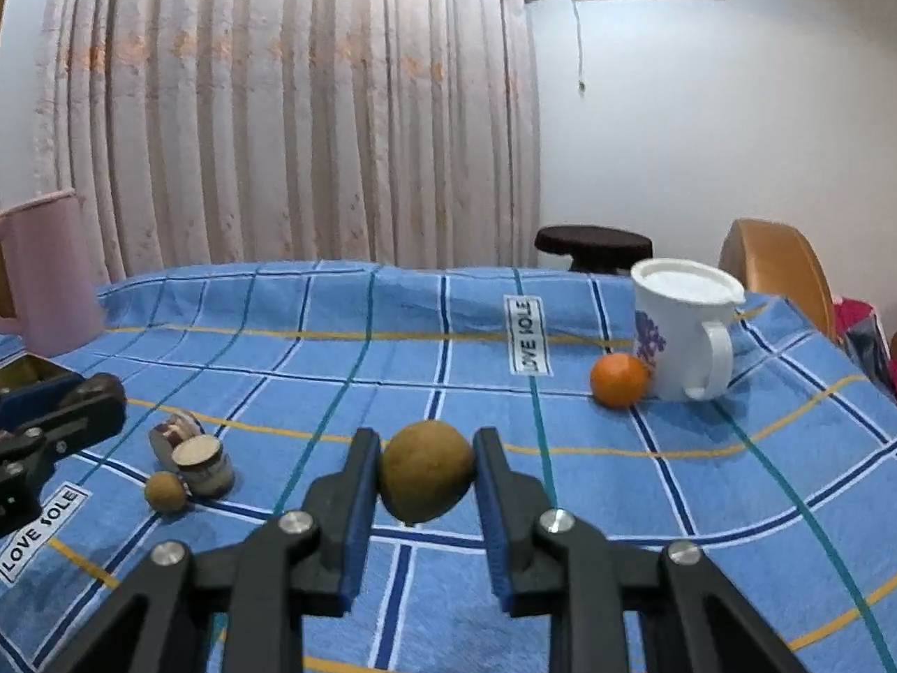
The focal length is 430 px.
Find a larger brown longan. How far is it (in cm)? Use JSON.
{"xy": [426, 472], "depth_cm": 10.4}
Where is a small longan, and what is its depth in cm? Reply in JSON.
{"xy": [165, 491], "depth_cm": 20.2}
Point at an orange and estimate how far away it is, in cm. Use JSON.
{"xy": [620, 379], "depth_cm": 30.0}
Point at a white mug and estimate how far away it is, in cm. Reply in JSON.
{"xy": [679, 339], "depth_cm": 28.1}
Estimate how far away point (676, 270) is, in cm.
32.0
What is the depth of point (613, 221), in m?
2.318
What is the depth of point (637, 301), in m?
0.310
